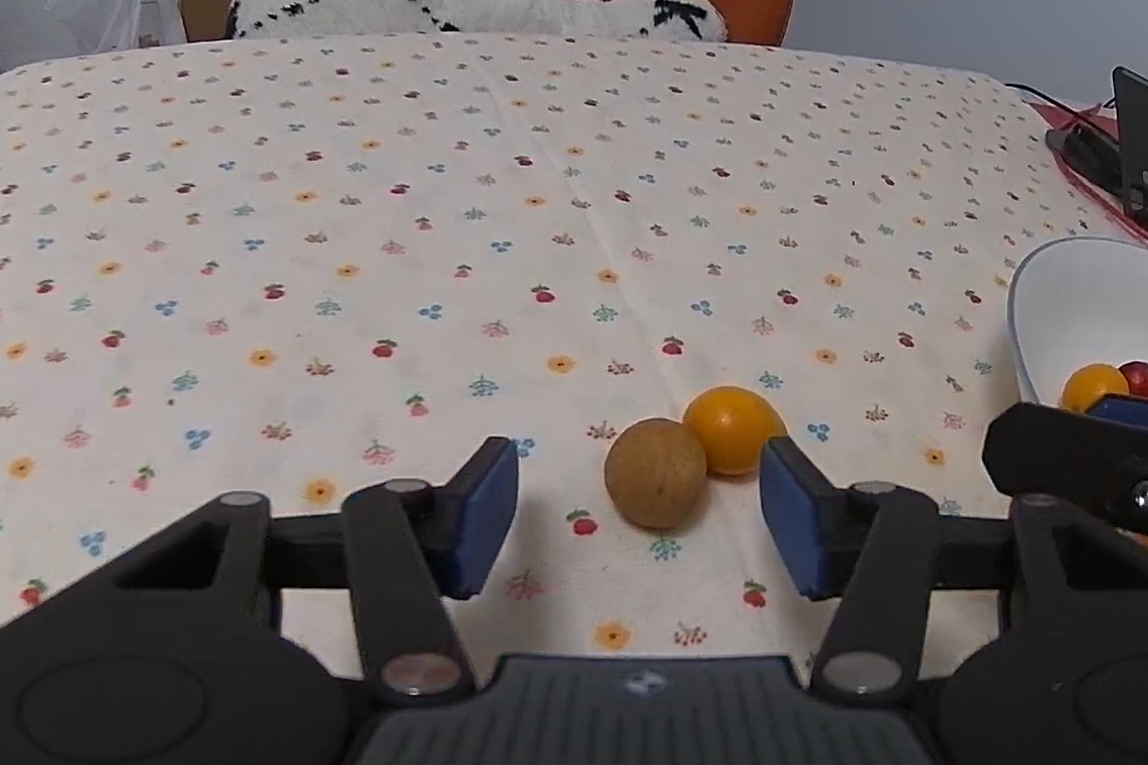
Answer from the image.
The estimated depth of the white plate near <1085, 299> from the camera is 26.4 cm.
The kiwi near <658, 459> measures 2.4 cm across.
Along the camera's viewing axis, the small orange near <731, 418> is 19.3 cm out.
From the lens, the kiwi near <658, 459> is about 17.6 cm away.
